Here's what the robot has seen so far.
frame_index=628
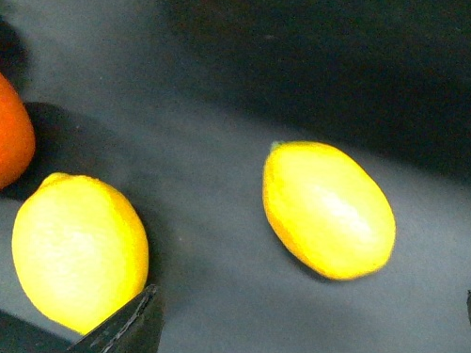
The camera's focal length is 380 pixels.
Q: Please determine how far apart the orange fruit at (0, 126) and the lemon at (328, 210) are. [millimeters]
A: Around 200 mm.
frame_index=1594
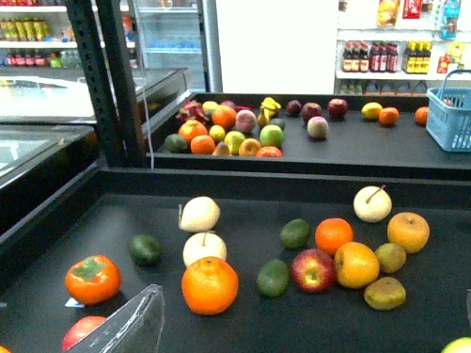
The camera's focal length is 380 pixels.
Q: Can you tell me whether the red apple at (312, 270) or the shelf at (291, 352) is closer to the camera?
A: The shelf.
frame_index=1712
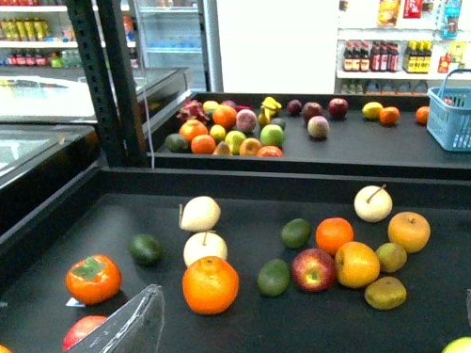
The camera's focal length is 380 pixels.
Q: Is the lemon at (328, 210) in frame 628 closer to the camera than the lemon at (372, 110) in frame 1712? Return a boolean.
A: True
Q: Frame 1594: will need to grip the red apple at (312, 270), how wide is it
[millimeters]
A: Around 82 mm.
